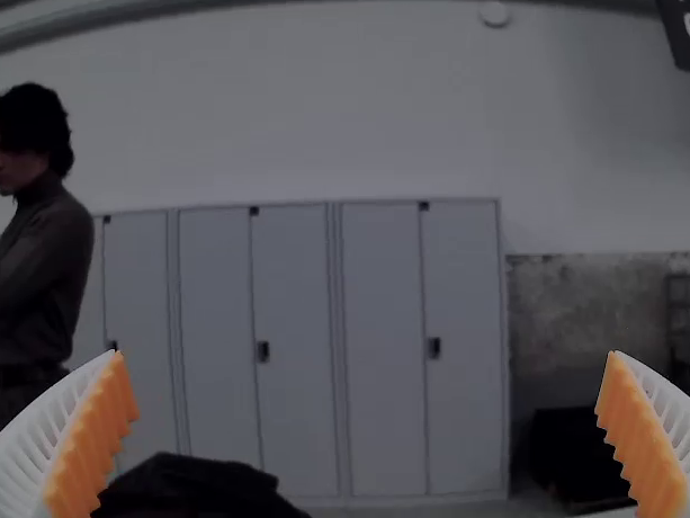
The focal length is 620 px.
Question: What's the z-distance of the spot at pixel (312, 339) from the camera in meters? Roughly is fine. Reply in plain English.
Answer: The spot at pixel (312, 339) sits about 3.6 m away.

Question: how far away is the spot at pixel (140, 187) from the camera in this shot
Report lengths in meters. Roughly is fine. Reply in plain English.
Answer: It's 3.9 m away.

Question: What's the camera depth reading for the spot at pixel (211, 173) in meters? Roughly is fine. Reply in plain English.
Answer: 3.9 m from the camera.

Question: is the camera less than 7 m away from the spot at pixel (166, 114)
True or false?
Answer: true

